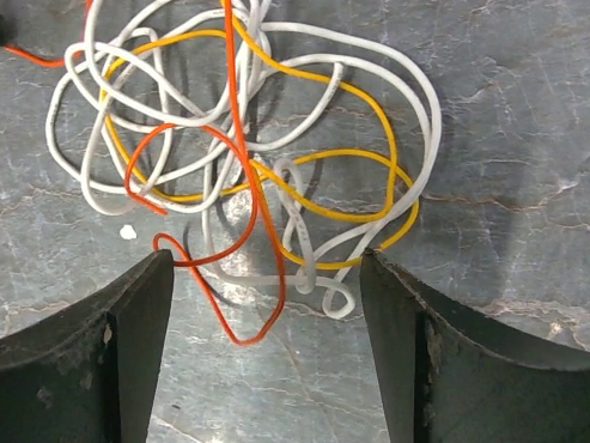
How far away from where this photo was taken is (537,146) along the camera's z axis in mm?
145

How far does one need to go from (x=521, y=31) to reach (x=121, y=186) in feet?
0.50

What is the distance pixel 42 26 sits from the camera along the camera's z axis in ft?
0.60

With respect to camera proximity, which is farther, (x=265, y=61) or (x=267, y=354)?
(x=267, y=354)

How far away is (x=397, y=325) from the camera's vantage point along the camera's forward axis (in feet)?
0.37

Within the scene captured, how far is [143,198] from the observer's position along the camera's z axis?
182 mm

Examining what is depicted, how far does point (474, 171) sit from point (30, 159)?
0.18m

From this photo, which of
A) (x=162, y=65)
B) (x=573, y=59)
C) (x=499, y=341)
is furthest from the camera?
(x=162, y=65)

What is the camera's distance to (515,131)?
0.15 metres

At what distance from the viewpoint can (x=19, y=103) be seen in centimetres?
19.2

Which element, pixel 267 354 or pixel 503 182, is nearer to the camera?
pixel 503 182

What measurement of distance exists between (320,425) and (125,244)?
10.4 cm

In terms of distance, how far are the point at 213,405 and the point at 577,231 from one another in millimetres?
146

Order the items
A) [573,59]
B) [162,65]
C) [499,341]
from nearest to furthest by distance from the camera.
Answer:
[499,341], [573,59], [162,65]

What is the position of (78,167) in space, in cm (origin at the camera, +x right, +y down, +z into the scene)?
(-9.0, -2.3, 18.9)

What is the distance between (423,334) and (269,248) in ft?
0.28

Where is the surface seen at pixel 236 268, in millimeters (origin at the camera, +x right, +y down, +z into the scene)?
(-22, 18, 178)

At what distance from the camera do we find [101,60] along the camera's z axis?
0.587ft

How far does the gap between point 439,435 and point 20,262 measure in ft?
0.63

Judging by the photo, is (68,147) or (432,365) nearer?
(432,365)

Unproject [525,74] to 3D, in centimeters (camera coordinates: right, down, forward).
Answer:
(7.0, -4.4, 14.3)

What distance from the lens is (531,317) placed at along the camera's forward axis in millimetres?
154

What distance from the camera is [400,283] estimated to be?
0.12 meters
